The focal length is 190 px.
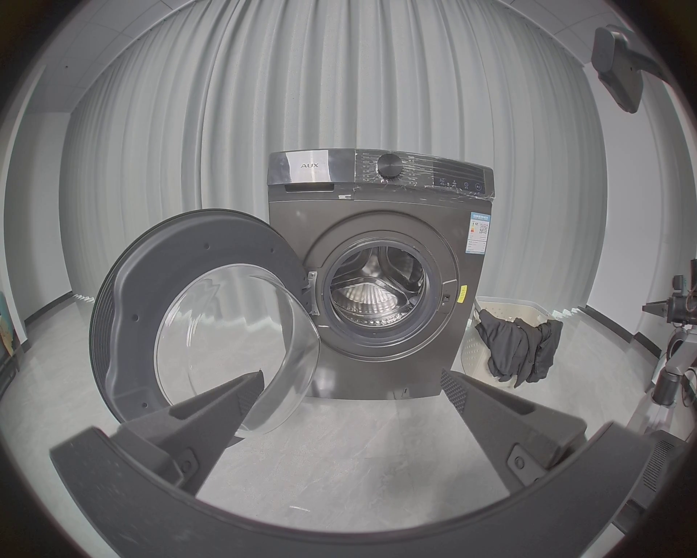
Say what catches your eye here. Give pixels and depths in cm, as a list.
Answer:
- drum (377, 284): 82.2 cm

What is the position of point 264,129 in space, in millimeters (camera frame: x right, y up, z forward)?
(-429, 762, 758)

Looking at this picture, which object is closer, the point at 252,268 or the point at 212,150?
the point at 252,268

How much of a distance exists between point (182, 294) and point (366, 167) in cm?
42.9

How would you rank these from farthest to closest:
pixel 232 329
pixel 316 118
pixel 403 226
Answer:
pixel 316 118, pixel 403 226, pixel 232 329

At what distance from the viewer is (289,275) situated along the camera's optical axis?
39.9cm

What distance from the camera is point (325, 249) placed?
0.482 metres

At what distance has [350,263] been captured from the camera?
2.508ft

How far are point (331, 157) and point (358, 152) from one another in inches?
2.54

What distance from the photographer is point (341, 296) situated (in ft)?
2.734

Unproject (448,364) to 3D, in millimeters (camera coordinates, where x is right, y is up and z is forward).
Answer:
(361, -309, 594)

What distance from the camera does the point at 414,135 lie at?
0.778 m

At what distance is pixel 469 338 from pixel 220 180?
5.067 ft

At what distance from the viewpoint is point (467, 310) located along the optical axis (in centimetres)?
51.9

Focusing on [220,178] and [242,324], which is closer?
[242,324]

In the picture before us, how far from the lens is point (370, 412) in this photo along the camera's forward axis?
0.624 m

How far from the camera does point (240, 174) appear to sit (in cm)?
86.1

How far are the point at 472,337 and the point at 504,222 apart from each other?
74.5cm
